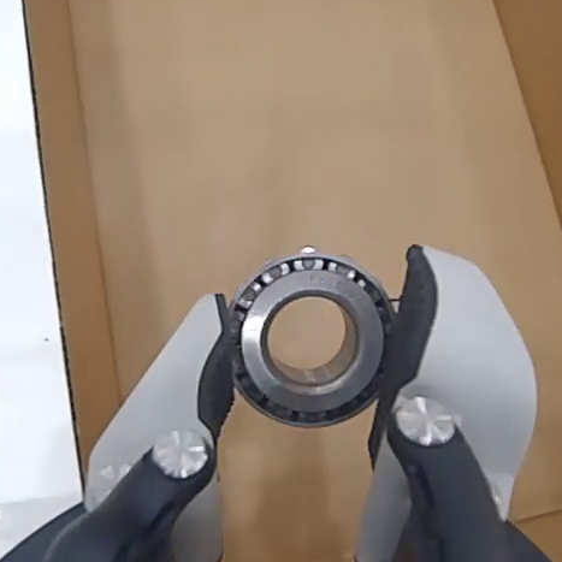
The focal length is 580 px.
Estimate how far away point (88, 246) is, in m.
0.22
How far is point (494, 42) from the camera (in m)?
0.26
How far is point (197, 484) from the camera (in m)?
0.08
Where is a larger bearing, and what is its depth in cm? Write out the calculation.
Position in the image: (336, 389)
Endpoints: (291, 422), (323, 254)
Apparent size = sqrt((323 - 291)^2 + (422 - 254)^2) = 171 px
Real size: about 3.7 cm
Distance from the camera = focal length * real size / apparent size = 580 * 3.7 / 171 = 12.5 cm
